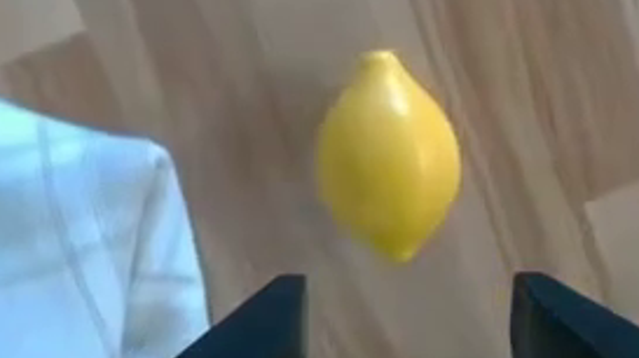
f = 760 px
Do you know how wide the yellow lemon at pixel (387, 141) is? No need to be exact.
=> About 4 cm.
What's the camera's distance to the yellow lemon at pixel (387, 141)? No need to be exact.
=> About 21 cm.
